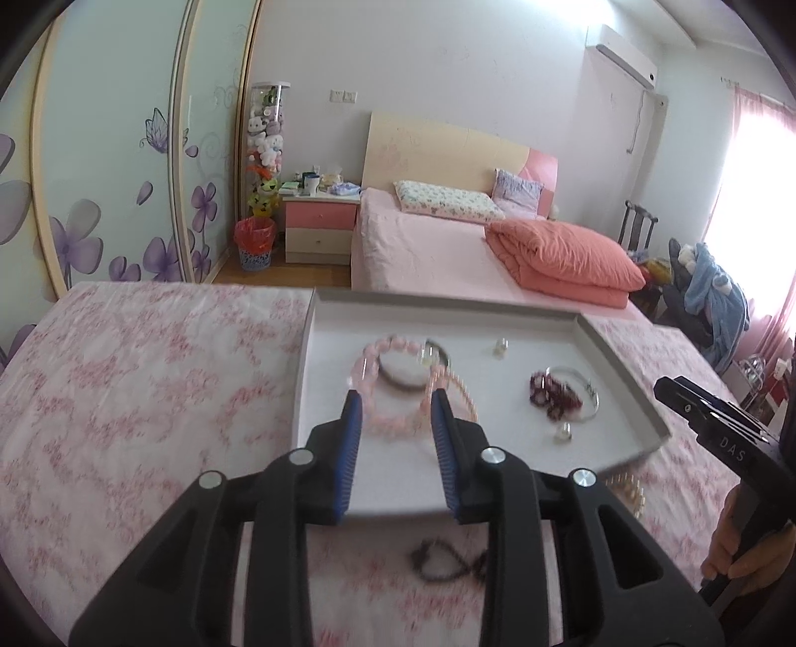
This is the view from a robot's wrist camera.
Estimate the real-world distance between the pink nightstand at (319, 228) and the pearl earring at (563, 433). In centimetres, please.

182.4

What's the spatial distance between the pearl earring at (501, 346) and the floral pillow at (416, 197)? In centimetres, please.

154.4

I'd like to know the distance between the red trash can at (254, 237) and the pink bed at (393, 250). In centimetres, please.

94.5

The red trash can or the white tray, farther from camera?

red trash can

